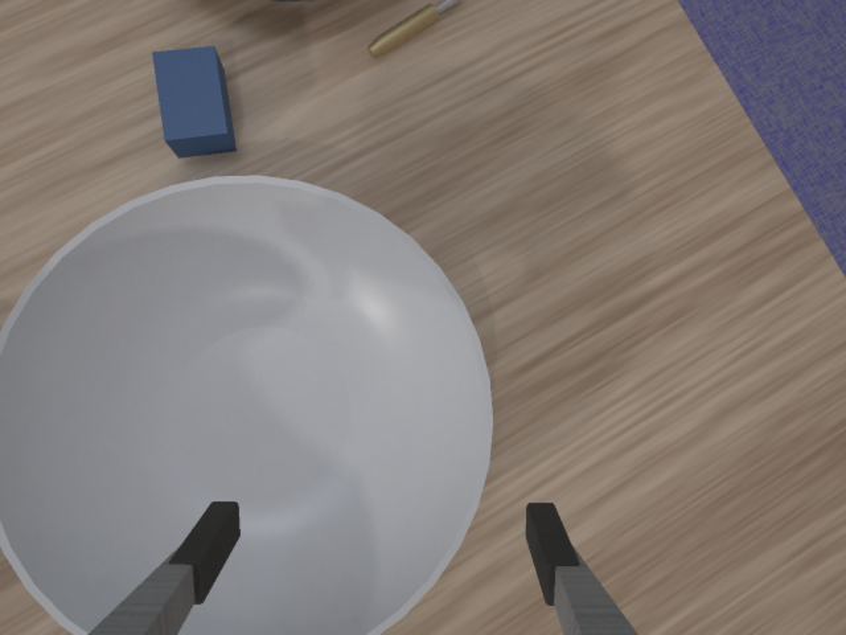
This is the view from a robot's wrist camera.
With respect to the fingers, the bowl at pixel (243, 401) is located on the left.
With respect to the fingers, the block is located on the left.
With respect to the fingers, the surface at (587, 183) is located on the right.
With respect to the fingers, the surface at (0, 519) is located on the left.
